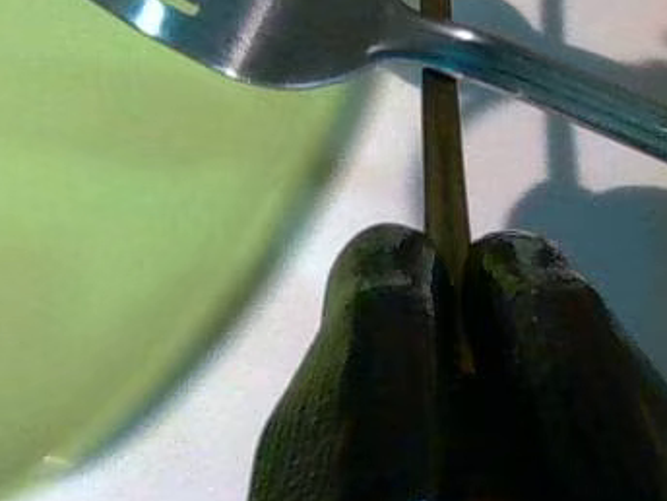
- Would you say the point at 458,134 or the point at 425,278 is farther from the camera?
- The point at 458,134.
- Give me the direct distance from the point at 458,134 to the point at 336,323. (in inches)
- 1.8 inches.
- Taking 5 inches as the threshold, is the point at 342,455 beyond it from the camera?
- No.
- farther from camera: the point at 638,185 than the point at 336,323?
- Yes.
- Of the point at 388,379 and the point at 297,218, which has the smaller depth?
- The point at 388,379.
